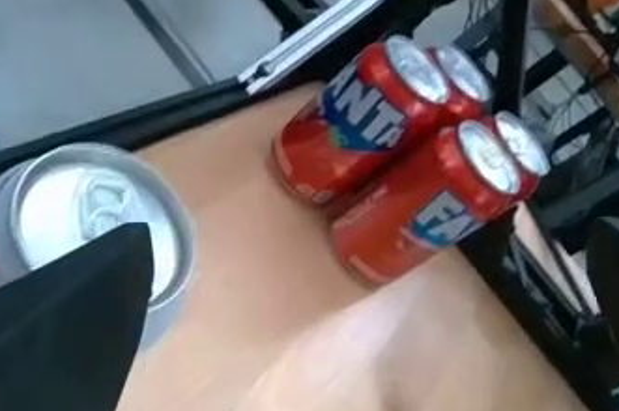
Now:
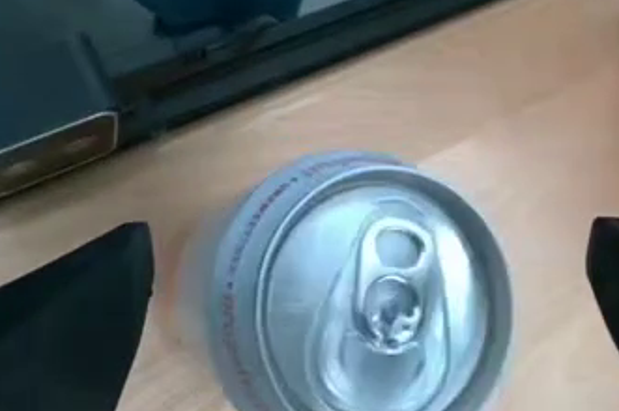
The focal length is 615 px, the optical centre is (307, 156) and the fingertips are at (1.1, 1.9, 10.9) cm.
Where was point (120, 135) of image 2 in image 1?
out of view
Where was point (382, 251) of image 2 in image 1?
[95, 197]
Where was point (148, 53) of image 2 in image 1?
out of view
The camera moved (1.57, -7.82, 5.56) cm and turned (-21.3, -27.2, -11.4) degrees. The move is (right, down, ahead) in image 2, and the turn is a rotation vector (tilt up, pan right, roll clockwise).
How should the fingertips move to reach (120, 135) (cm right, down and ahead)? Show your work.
Same point in image 1: out of view, so can't triangulate
Depth ~ 21.9 cm
Right of the camera = (x - centre x) * depth / focal length = (120 - 307) * 21.9 / 615 = -6.7 cm
Down from the camera = (y - centre y) * depth / focal length = (135 - 156) * 21.9 / 615 = -0.7 cm
Offset = (right, down, depth) - fingertips = (-6.7, -0.7, 21.9) - (1.1, 1.9, 10.9) = (-7.8, -2.6, 11.0) cm
Between the fingers? no
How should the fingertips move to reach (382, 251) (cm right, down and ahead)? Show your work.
Same point in image 1: (95, 197)
Lens distortion: small
With the camera's turn undone = (95, 197) rotated by (21.3, 27.2, 11.4) degrees = (414, -51)
Disparity in y = -51 - 251 = -302 px
Pixels from centre = -51 - 156 = -207 px
Depth = (focal length * move down - pixels from centre * move ahead) / disparity = (615 * (-7.82) - (-207) * 5.56) / (-302) = (-4809.3 - (-1150.92)) / (-302) = -3658.38 / (-302) = 12.1 cm
Right of the camera = (x - centre x) * depth / focal length = (382 - 307) * 12.1 / 615 = 1.5 cm
Down from the camera = (y - centre y) * depth / focal length = (251 - 156) * 12.1 / 615 = 1.9 cm
Offset = (right, down, depth) - fingertips = (1.5, 1.9, 12.1) - (1.1, 1.9, 10.9) = (0.4, 0.0, 1.2) cm
Between the fingers? maybe
